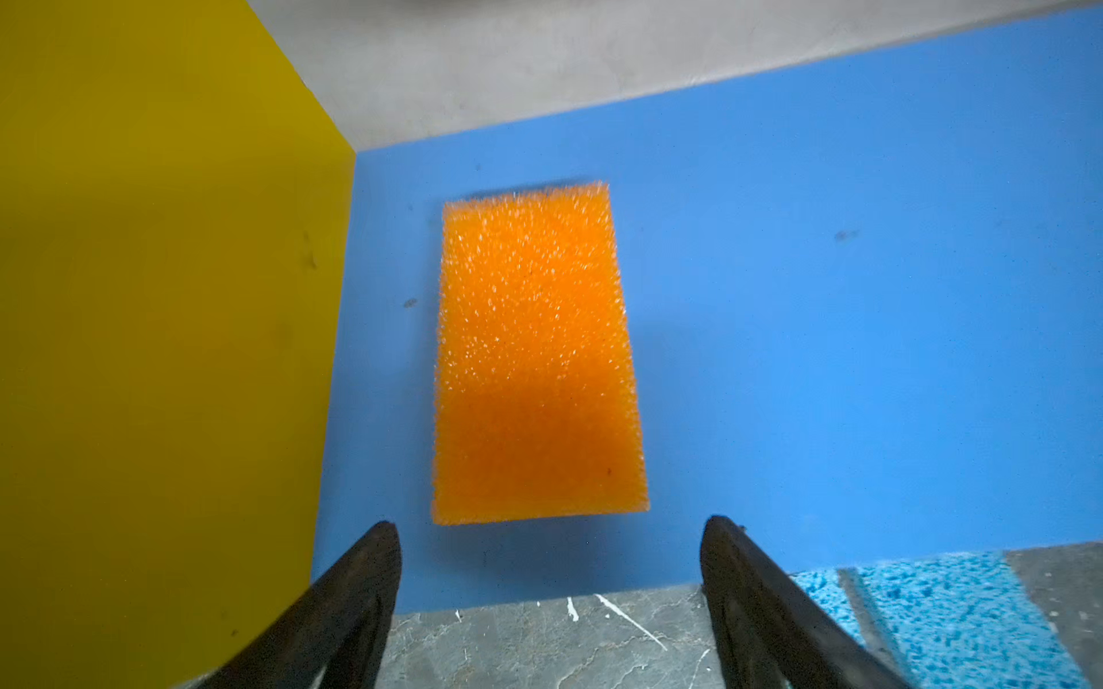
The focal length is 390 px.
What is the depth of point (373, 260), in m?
0.182
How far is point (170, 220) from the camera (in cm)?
10.7
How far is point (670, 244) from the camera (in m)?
0.165
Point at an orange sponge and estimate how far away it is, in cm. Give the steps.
Location: (537, 357)
Edge pixels: (516, 193), (541, 517)
Apparent size = √((541 − 516)² + (517 − 193)²) = 325 px
Actual size ≈ 11.6 cm
Distance = focal length × actual size ÷ apparent size = 390 × 11.6 ÷ 325 = 13.9 cm
